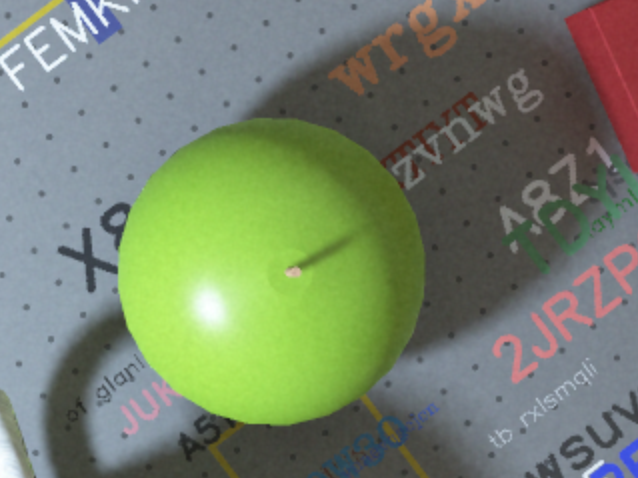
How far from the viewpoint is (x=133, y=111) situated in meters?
0.600

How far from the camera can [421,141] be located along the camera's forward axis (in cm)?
61.2

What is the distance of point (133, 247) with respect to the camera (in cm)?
54.8

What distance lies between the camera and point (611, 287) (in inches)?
24.40

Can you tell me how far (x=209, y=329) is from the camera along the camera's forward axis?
21.03 inches

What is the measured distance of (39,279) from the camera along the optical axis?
1.954 ft

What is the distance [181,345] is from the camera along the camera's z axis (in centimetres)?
54.0
